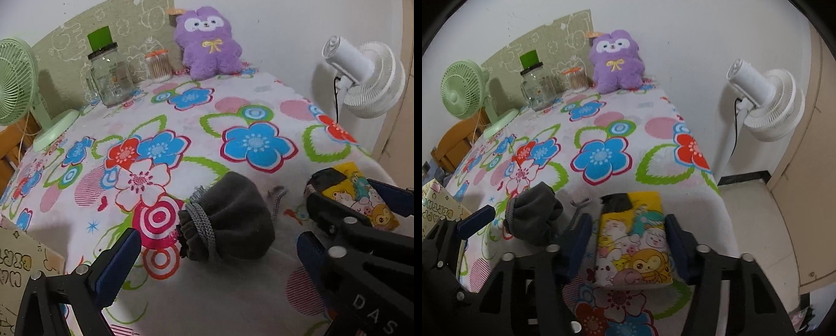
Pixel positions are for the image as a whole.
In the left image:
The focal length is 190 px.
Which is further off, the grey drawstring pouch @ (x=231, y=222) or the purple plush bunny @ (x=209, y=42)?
the purple plush bunny
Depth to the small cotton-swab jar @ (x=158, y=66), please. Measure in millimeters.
approximately 402 millimeters
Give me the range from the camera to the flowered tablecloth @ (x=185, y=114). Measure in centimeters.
approximately 27.4 centimeters
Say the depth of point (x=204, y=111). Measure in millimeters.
approximately 268 millimeters
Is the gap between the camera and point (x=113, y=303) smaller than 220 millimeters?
yes
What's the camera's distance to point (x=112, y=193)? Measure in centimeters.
approximately 18.5 centimeters
